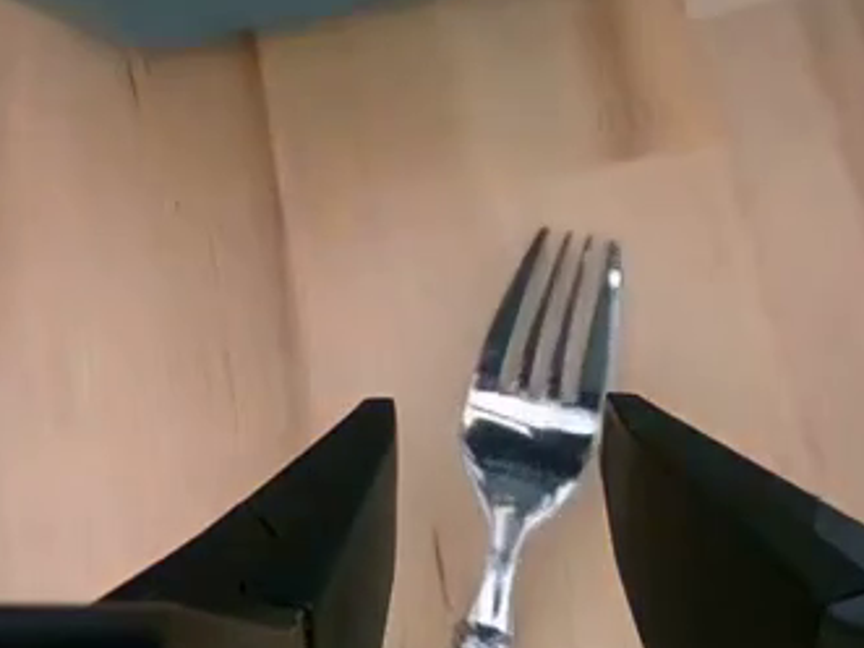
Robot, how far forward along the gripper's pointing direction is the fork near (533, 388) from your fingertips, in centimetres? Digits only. 3.9
